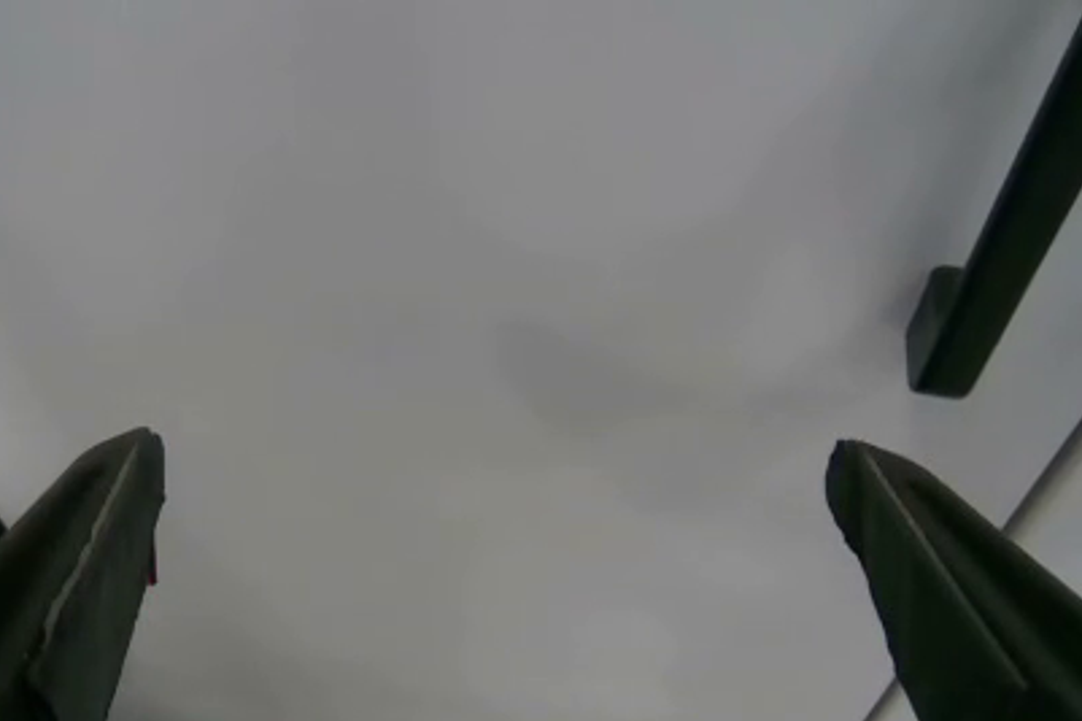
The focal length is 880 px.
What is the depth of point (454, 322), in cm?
25.6
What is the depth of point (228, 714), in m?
0.524
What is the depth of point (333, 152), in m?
0.228
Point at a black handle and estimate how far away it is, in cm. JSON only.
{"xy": [1037, 187], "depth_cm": 15.8}
